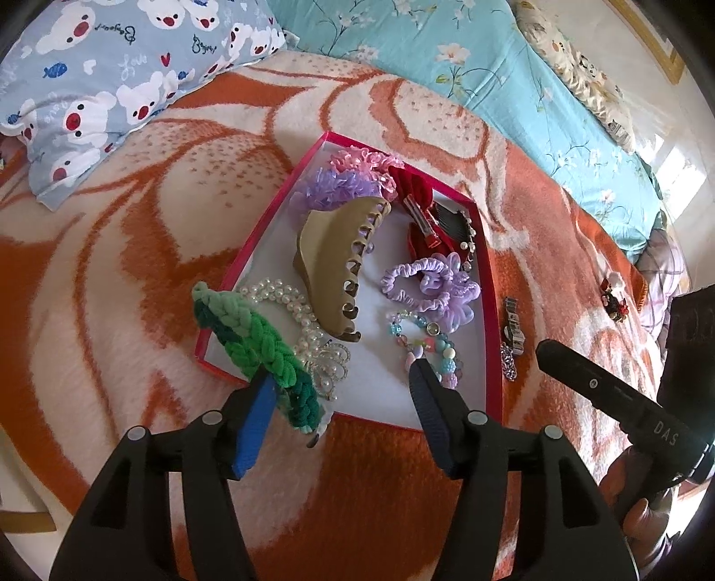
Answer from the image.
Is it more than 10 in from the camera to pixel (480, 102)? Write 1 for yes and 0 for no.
1

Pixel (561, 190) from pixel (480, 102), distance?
Close to 291 mm.

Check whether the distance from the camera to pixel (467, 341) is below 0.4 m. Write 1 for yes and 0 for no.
1

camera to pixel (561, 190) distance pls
That's 481 mm.

